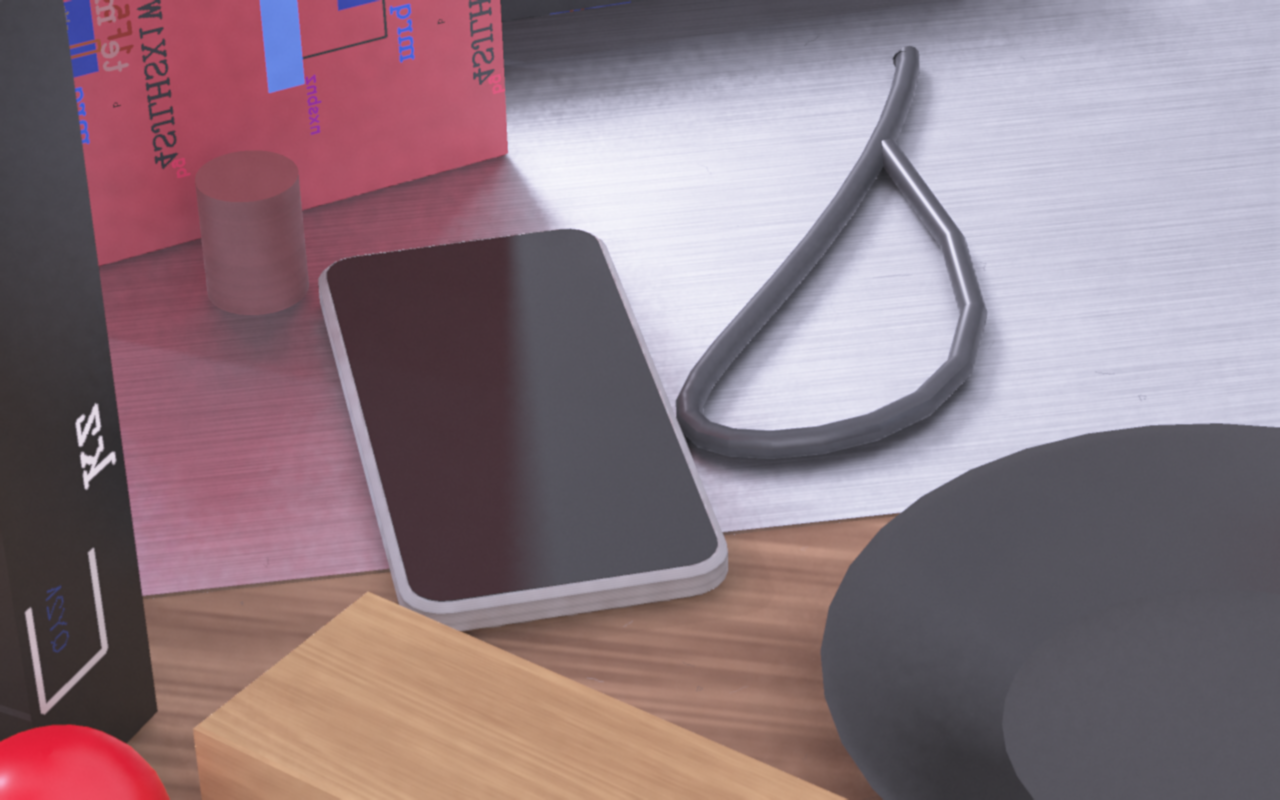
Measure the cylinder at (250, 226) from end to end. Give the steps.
Real size ≈ 3.9 cm
Edges: (244, 151), (259, 314)
Size in pixels = √((259 − 244)² + (314 − 151)²) = 164 px
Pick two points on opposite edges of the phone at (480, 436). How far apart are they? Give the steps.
Real size ≈ 7.2 cm
Edges: (364, 467), (664, 389)
Size in pixels = √((664 − 364)² + (467 − 389)²) = 310 px
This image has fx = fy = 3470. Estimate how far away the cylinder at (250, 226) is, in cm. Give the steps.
Distance = focal length × real size / size in pixels = 3470 × 3.9 / 164 = 82.5 cm
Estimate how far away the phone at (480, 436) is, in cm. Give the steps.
Distance = focal length × real size / size in pixels = 3470 × 7.2 / 310 = 80.6 cm
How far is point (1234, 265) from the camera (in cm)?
84.1
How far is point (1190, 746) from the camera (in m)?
0.686
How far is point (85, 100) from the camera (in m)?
0.830
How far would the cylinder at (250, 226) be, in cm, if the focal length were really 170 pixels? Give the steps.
Distance = focal length × real size / size in pixels = 170 × 3.9 / 164 = 4.0 cm
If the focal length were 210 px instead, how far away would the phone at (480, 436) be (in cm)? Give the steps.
Distance = focal length × real size / size in pixels = 210 × 7.2 / 310 = 4.9 cm
